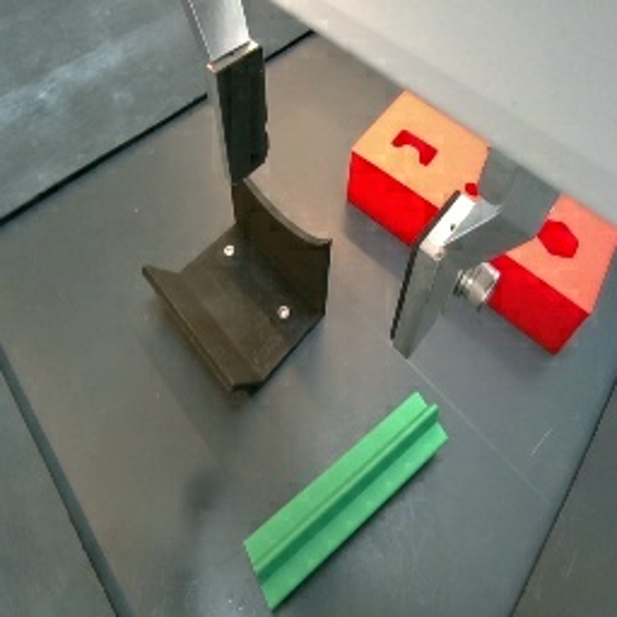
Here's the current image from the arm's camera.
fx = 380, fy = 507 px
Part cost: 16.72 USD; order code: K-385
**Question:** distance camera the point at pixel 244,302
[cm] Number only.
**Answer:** 34.0

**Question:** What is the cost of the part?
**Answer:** 16.72 USD

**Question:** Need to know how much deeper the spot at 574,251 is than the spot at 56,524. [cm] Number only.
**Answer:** 7.3

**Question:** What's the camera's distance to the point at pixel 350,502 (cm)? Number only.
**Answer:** 25.0

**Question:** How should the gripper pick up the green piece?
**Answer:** Grip it across its narrow width, near the middle.

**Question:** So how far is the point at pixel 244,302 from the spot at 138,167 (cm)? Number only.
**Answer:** 20.0

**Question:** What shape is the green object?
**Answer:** It is a long, straight bar with a stepped, angular profile.

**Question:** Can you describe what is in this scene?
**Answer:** A two-fingered metal gripper reaches in from the top over a dark grey surface. Below it are a black curved holder fastened with two screws and a long green piece with a ridged profile. A red block with cut-out shapes in its lighter top sits at the right, partly hidden by the gripper.

